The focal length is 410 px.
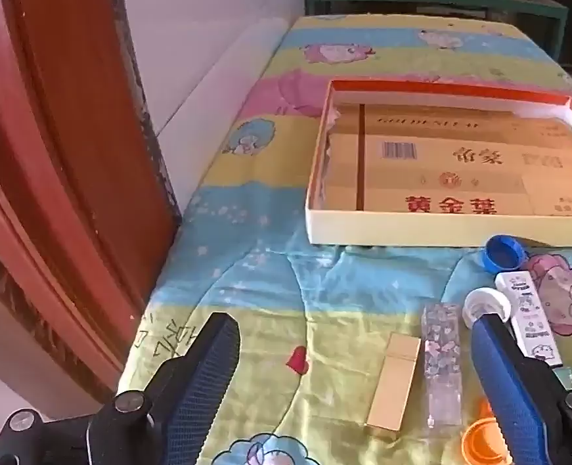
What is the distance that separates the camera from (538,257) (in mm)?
257

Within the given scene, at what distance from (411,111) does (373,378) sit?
0.314 meters

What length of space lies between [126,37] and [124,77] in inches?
1.07

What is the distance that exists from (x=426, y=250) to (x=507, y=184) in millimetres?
114

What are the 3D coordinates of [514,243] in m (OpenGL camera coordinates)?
(0.164, -0.010, -0.260)

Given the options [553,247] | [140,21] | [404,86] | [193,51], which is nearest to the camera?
[140,21]

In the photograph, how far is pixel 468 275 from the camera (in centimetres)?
26.1

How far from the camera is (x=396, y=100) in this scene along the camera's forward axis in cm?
43.4

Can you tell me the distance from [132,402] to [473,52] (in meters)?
0.694

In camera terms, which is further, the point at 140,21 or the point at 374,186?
the point at 374,186

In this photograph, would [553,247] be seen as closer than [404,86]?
Yes

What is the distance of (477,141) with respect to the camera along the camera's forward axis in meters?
0.361

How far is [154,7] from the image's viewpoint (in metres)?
0.258

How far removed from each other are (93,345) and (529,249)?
1.220ft

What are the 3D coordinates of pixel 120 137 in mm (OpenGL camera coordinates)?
(-111, 60, -247)

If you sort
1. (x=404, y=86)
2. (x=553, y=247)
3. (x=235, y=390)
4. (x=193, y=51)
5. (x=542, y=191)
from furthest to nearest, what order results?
1. (x=404, y=86)
2. (x=193, y=51)
3. (x=542, y=191)
4. (x=553, y=247)
5. (x=235, y=390)

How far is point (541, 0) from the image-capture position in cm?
90.1

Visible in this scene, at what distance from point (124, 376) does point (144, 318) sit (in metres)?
0.046

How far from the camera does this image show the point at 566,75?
1.685 ft

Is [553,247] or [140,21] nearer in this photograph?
[140,21]

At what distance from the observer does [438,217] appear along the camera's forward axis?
0.262 m

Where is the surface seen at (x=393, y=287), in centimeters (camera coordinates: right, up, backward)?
(7.1, -3.7, -26.3)

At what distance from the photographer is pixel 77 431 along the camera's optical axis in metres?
0.073
